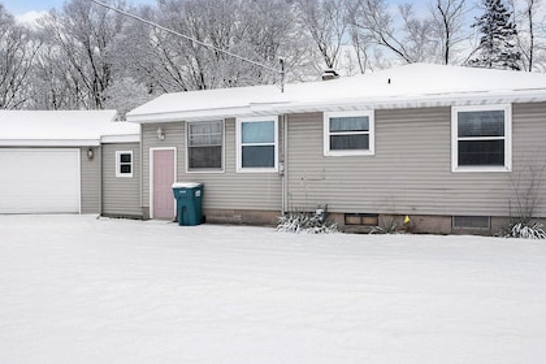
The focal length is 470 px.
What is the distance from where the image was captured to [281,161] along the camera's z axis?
10.8 metres

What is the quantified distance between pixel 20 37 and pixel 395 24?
2184cm

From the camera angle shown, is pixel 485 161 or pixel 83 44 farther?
pixel 83 44

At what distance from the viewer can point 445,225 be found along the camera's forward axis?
31.3 ft

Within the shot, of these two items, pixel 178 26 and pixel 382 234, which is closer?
pixel 382 234

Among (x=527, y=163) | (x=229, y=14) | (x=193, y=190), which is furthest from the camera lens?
(x=229, y=14)

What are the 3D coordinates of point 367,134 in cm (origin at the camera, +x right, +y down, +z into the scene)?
(202, -102, 1005)

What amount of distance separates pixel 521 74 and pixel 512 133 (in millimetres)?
1350

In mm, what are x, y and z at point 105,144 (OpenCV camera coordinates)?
(-5290, -1172, 14591)

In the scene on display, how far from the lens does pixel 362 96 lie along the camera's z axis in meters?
9.77

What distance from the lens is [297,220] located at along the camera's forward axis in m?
10.3

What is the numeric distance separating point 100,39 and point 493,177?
2405 centimetres

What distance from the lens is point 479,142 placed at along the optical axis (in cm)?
921

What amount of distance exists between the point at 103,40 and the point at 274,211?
67.2ft

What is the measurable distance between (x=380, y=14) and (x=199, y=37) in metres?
10.1

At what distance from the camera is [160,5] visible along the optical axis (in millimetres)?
25303

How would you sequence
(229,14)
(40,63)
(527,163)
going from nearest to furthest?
1. (527,163)
2. (229,14)
3. (40,63)

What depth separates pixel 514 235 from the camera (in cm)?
887

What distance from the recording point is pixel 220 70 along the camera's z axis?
22971 millimetres

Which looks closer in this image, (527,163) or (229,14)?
(527,163)

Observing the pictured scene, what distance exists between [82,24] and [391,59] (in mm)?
17755

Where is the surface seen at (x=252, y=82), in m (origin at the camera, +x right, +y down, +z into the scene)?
(-1.01, -4.92, 22.97)

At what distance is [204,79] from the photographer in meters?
23.5
